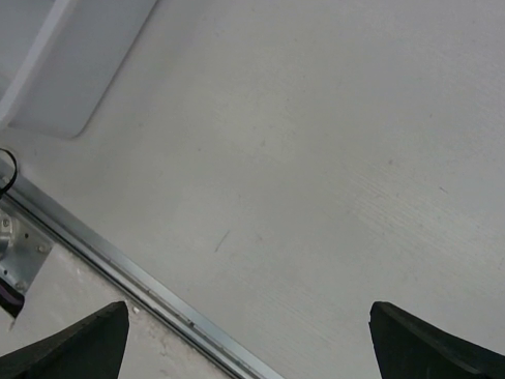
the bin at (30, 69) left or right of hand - Left
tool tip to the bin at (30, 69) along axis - 288 mm
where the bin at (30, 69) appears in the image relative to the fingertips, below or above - Above
